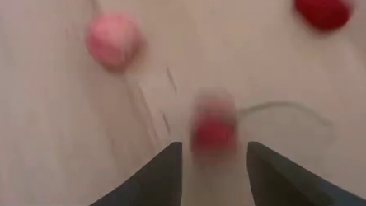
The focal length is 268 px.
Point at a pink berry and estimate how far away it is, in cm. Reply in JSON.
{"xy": [113, 39], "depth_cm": 12.4}
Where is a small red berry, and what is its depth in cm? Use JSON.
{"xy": [214, 129], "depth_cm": 12.7}
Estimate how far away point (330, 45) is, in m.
0.135
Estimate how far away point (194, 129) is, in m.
0.130
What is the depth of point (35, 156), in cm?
13.3
